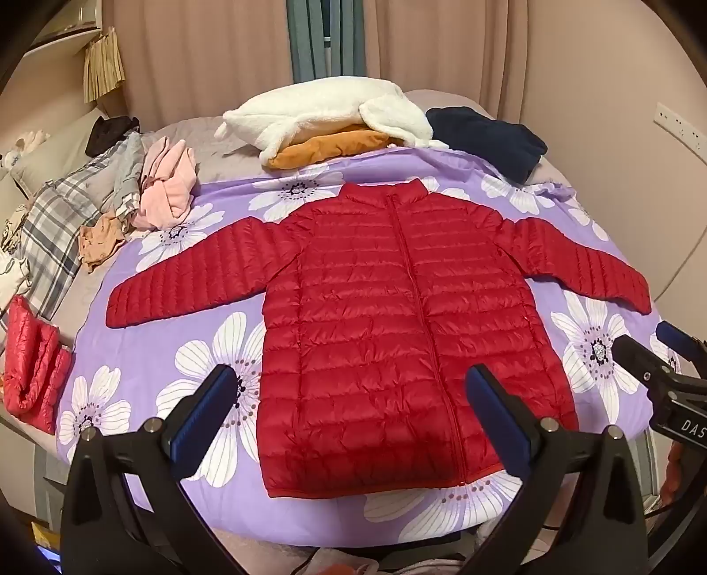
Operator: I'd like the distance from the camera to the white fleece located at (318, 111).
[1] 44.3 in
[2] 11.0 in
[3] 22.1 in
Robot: [3]
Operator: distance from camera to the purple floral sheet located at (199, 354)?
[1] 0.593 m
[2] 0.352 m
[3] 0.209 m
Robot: [2]
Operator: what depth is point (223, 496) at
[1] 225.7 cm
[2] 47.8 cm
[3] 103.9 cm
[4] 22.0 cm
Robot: [4]
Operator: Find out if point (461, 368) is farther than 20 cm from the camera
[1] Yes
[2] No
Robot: [1]
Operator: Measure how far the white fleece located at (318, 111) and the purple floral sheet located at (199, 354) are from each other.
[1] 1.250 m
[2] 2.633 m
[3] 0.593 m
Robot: [3]
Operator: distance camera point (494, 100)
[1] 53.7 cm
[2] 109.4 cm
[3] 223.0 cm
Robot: [2]
